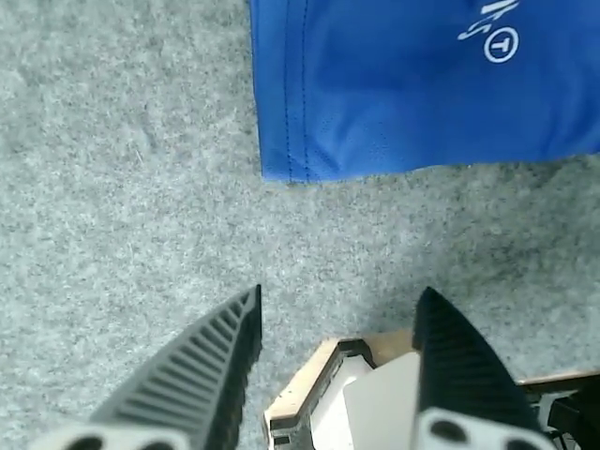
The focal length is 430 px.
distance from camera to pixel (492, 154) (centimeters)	17.8
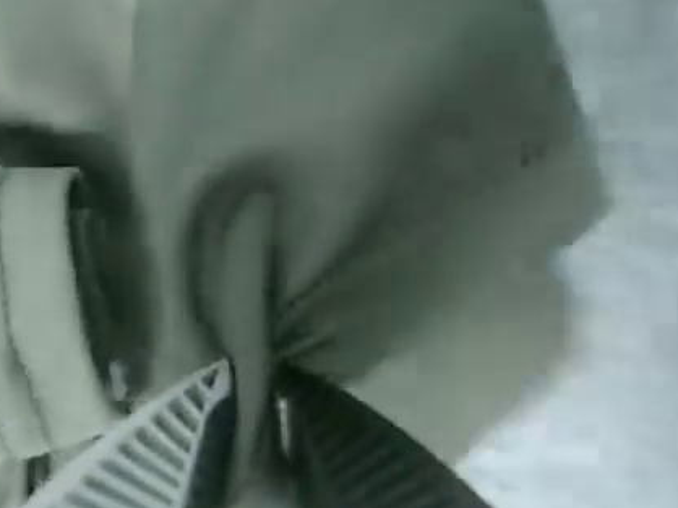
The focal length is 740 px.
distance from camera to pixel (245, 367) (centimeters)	13.4
